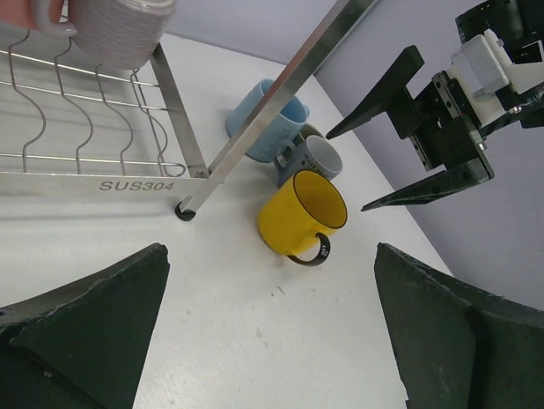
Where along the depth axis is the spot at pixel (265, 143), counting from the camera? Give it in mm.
512 mm.
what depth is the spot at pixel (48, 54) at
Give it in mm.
401 mm.
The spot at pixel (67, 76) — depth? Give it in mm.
402 mm.
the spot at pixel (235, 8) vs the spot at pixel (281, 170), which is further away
The spot at pixel (235, 8).
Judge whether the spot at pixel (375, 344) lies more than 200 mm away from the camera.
Yes.
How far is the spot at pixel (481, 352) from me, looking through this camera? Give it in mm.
72 mm.
